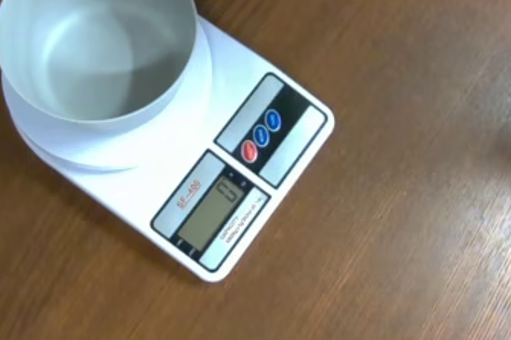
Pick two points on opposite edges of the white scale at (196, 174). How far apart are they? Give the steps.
Real size ≈ 15.2 cm
Opposite edges: (98, 201), (223, 33)
Apparent size = √((223 − 98)² + (201 − 33)²) = 209 px
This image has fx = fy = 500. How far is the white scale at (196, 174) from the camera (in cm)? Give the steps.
Distance = focal length × real size ÷ apparent size = 500 × 15.2 ÷ 209 = 36.4 cm
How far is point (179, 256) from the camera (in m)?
0.332
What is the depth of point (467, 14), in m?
0.394
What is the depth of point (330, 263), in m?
0.352
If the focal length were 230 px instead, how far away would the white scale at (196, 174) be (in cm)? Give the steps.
Distance = focal length × real size ÷ apparent size = 230 × 15.2 ÷ 209 = 16.7 cm
